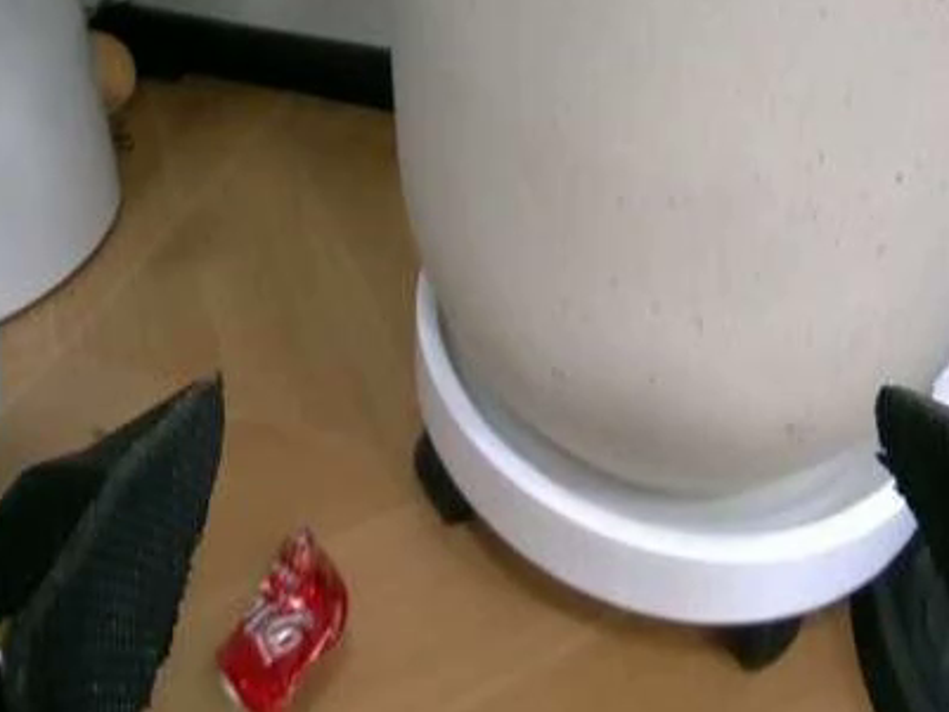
From this photo, how wide is the red wrapper, in inches? No need to be exact. Digits only.
2
How much distance separates the camera from the red wrapper, in inches? No need to be exact. Digits only.
19
